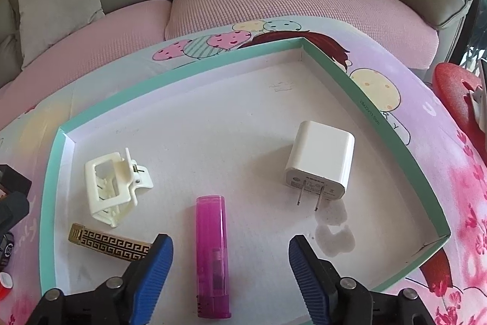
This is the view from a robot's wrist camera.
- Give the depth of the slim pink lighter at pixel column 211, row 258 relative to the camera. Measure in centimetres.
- about 13.4 cm
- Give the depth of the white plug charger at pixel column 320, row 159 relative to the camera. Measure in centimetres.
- about 13.3 cm
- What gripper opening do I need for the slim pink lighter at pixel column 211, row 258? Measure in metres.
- about 0.019 m
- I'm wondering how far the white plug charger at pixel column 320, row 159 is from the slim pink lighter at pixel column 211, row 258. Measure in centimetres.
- about 9.1 cm
